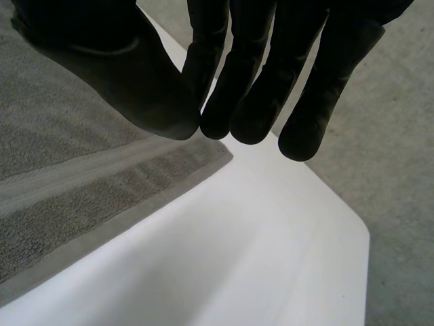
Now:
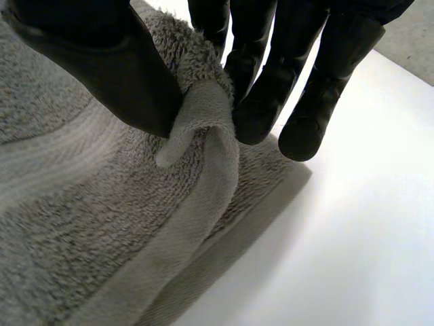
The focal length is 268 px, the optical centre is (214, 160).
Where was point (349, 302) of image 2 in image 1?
[236, 302]
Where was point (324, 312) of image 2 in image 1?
[222, 305]
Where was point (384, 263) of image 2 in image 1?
[258, 284]
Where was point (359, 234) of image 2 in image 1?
[247, 267]
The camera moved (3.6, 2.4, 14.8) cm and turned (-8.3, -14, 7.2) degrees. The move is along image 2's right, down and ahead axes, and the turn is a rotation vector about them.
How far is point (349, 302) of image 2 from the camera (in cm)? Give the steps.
In image 1: (236, 302)
Lens distortion: small
Corrected for the turn = (236, 302) rotated by (8.3, 14, -7.2) degrees = (317, 254)
Disparity in y = 254 - 302 = -48 px
Pixels from centre = 254 - 160 = 94 px
Depth = (focal length × move down - pixels from centre × move ahead) / disparity = (268 × 2.4 - 94 × 14.8) / (-48) = (643.2 - 1391.2) / (-48) = -748 / (-48) = 15.6 cm
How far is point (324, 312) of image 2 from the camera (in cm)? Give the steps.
In image 1: (222, 305)
Lens distortion: small
Corrected for the turn = (222, 305) rotated by (8.3, 14, -7.2) degrees = (302, 257)
Disparity in y = 257 - 312 = -55 px
Pixels from centre = 257 - 160 = 97 px
Depth = (focal length × move down - pixels from centre × move ahead) / disparity = (268 × 2.4 - 97 × 14.8) / (-55) = (643.2 - 1435.6) / (-55) = -792.4 / (-55) = 14.4 cm
